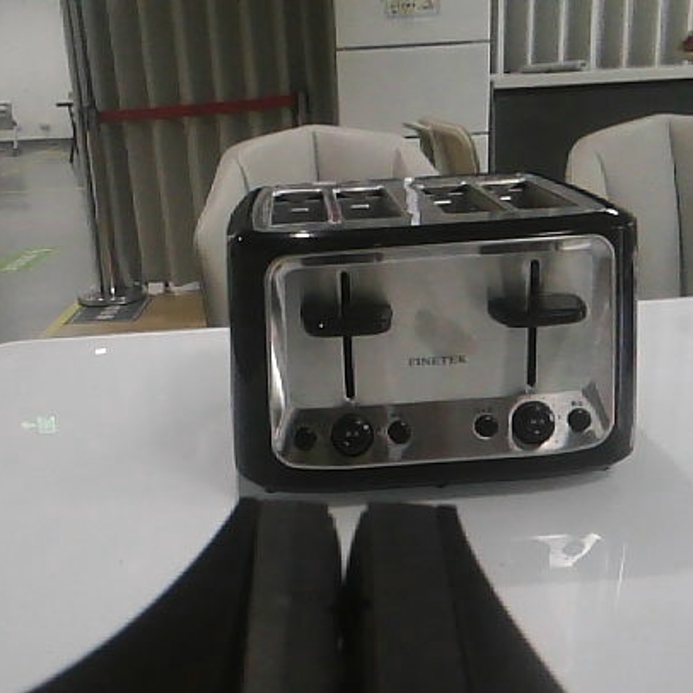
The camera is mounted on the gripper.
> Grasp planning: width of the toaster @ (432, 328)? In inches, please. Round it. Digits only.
10
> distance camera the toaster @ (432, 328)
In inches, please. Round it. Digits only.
20
